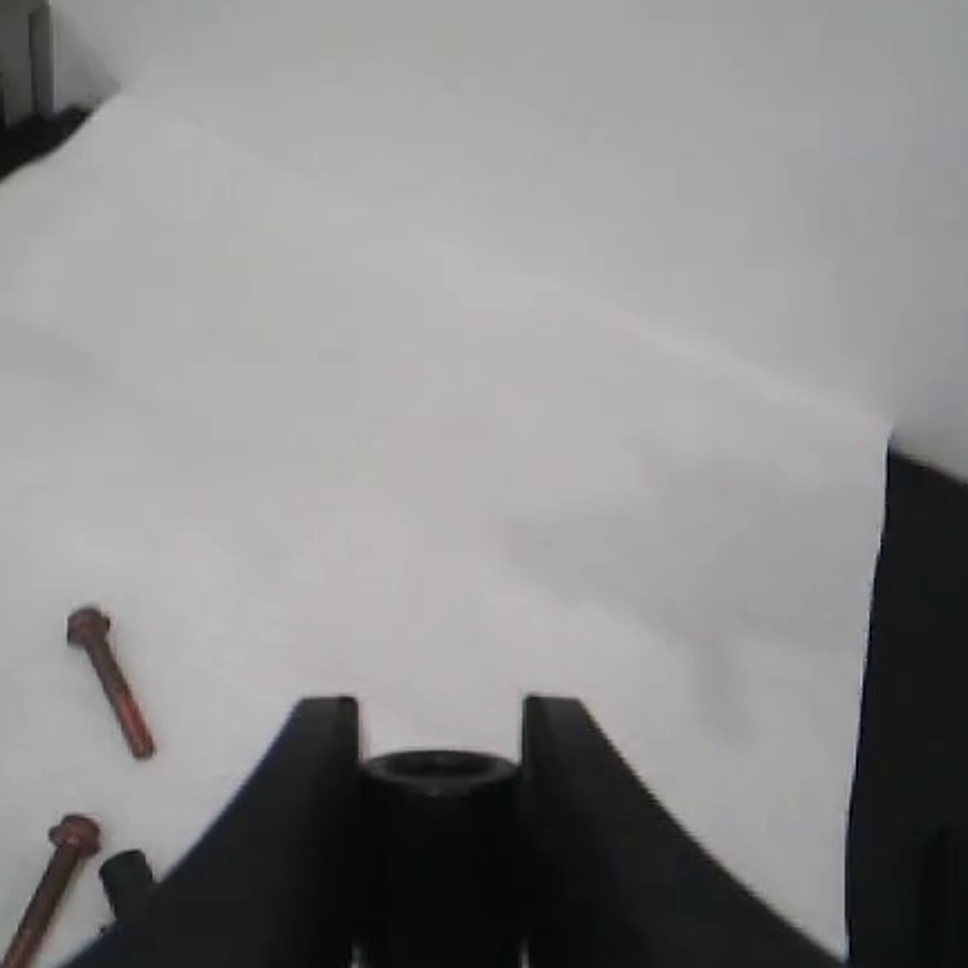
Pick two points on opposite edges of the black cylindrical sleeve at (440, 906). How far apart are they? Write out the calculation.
True size ≈ 1.6 cm
Edge pixels: (361, 906), (520, 906)
Size in pixels = 520 - 361 = 159 px
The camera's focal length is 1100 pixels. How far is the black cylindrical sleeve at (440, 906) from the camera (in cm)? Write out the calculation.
Depth = focal length · true size / size in pixels = 1100 · 1.6 / 159 = 11.1 cm
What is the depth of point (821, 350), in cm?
71.4
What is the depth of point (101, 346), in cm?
63.6
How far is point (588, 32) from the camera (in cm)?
64.5
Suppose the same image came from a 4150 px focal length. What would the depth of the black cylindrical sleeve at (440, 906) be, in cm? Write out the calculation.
Depth = focal length · true size / size in pixels = 4150 · 1.6 / 159 = 41.8 cm
